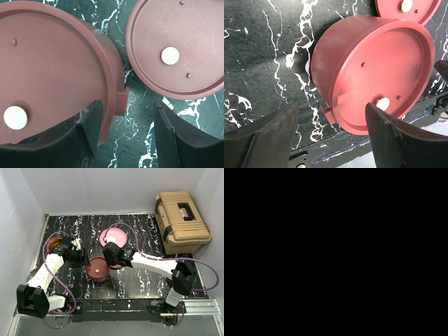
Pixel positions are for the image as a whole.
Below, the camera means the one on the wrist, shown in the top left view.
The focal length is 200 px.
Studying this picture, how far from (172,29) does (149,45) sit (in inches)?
1.32

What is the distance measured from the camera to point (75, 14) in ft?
0.838

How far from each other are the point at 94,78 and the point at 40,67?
1.92 inches

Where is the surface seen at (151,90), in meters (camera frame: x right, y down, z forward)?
(0.052, 0.009, 0.256)

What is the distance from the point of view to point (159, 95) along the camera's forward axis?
255mm

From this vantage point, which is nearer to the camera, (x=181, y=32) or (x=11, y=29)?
(x=11, y=29)

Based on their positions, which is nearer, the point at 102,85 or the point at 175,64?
the point at 102,85

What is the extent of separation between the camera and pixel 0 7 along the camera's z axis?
0.548ft

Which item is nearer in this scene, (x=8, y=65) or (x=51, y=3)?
(x=8, y=65)

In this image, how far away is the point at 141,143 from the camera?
27.2 cm

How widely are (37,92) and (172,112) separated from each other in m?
0.123

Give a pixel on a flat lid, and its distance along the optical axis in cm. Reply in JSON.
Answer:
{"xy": [15, 74], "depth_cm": 18.4}

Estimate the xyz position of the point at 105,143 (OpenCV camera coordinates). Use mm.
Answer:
(-9, 82, 282)

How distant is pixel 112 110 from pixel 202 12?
0.163 metres

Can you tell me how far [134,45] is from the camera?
0.799 feet

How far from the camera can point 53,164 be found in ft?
0.210

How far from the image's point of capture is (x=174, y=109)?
25.5 centimetres

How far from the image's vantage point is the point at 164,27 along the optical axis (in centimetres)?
23.5
